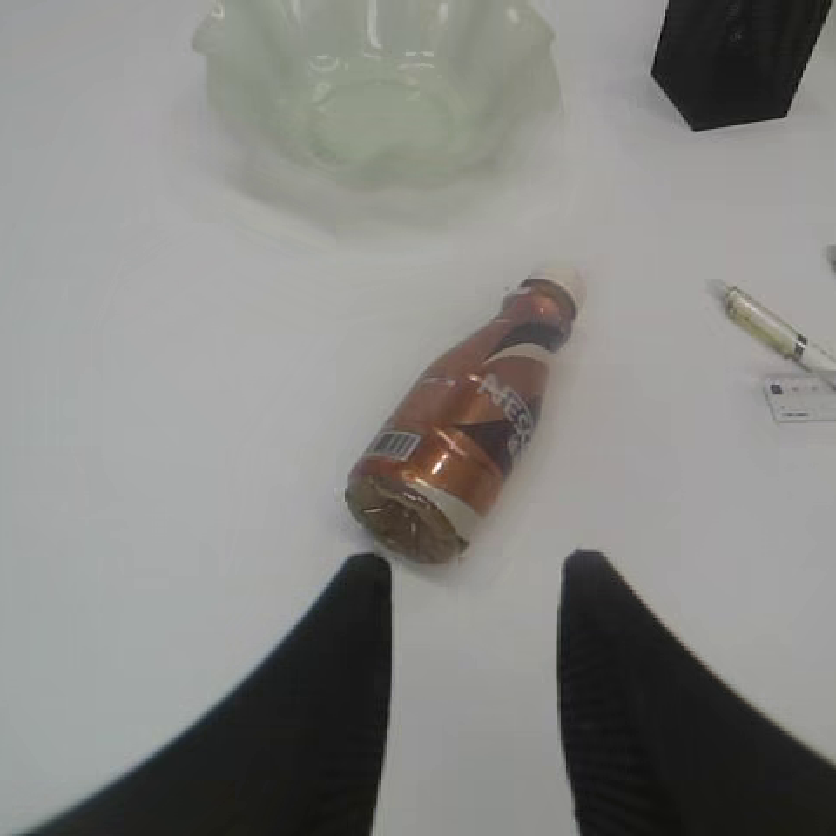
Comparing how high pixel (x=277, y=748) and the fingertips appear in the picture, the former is lower.
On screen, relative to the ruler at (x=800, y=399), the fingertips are lower.
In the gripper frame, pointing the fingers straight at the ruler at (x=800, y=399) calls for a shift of 167 millimeters right and 87 millimeters down.
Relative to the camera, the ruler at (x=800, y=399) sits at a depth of 433 millimeters.
